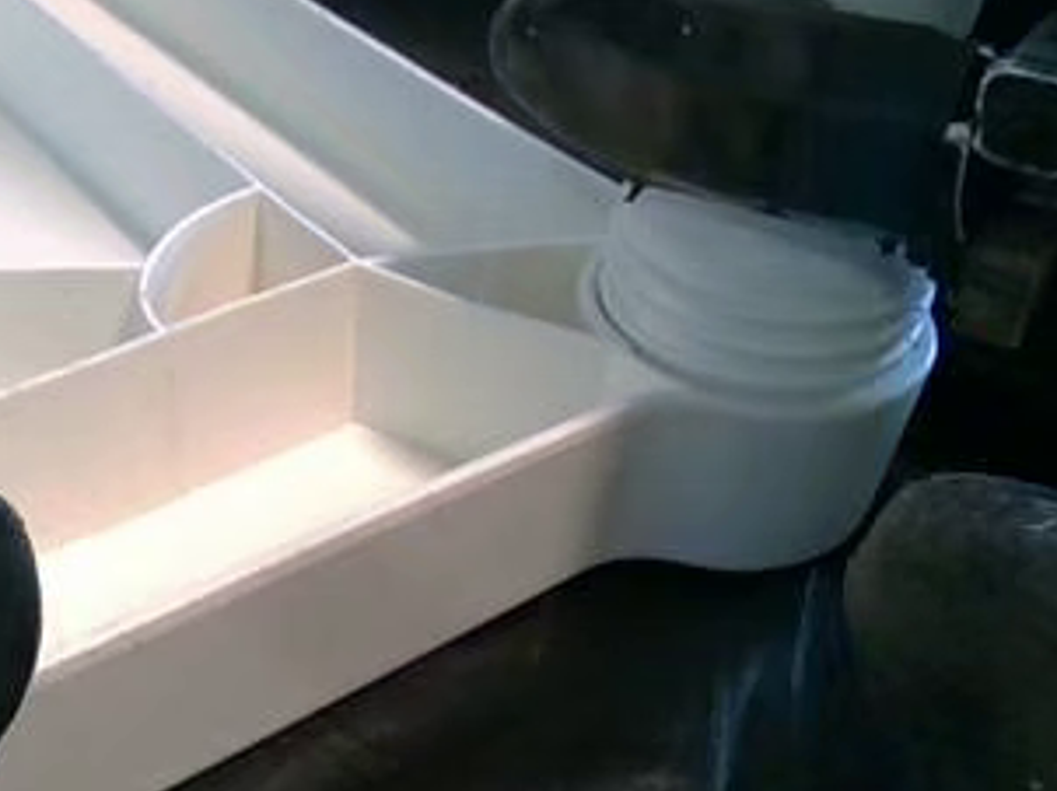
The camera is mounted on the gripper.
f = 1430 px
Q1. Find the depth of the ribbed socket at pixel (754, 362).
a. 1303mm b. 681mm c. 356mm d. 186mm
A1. d

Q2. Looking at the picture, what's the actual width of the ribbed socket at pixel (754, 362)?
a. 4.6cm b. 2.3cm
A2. b

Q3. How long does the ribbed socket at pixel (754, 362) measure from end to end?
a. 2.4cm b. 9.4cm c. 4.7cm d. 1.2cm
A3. c

